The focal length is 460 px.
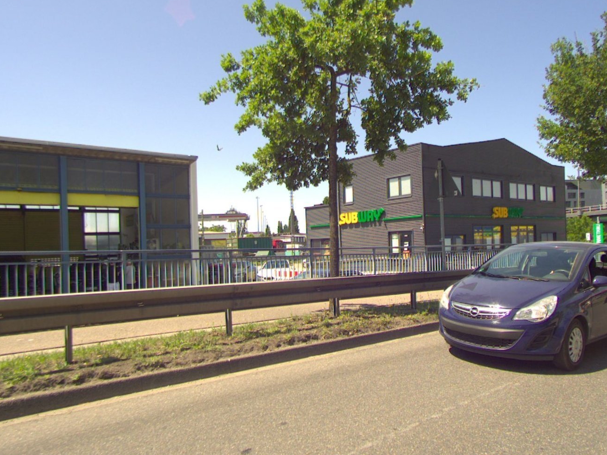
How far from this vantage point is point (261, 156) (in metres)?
8.22

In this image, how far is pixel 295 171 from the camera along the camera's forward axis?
811 centimetres

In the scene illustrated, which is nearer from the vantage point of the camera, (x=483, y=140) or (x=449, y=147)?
(x=449, y=147)

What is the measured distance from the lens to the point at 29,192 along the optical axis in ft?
58.0

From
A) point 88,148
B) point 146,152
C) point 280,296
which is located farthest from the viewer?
point 146,152

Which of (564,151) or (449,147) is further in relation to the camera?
(449,147)

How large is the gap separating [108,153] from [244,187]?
1251cm

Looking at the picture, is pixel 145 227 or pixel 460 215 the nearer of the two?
pixel 145 227

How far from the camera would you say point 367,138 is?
9192 mm

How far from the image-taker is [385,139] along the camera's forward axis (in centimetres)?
930

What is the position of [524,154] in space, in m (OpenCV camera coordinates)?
(15.35, -4.86, 32.21)

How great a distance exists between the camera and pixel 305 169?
339 inches

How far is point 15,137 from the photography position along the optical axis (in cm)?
1697

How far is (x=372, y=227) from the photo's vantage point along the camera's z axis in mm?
28553

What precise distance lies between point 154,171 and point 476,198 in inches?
746

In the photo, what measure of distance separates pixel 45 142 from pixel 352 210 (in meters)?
18.1

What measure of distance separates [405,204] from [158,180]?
13.7 m

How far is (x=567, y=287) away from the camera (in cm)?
549

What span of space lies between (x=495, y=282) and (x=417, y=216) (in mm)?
20406

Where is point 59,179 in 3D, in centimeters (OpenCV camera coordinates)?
(-961, -183, 1829)

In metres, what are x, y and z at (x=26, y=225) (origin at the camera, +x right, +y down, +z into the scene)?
(-15.83, -0.10, 26.50)

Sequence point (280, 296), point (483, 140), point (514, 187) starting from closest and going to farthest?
point (280, 296) → point (483, 140) → point (514, 187)

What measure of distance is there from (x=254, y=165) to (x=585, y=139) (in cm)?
1061
